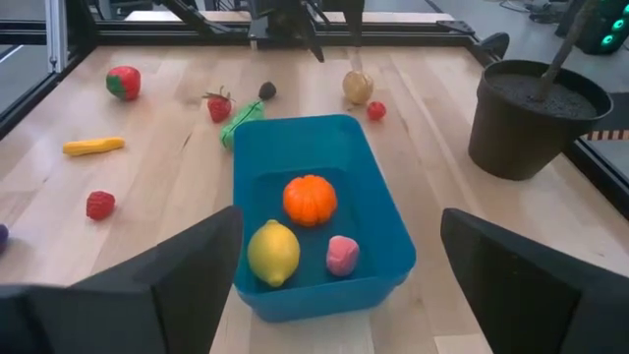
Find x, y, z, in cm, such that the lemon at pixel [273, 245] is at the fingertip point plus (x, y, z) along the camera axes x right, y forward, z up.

(-4.1, 14.4, -3.6)

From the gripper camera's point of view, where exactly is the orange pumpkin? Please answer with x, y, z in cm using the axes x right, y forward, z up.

(-0.3, 30.2, -1.4)

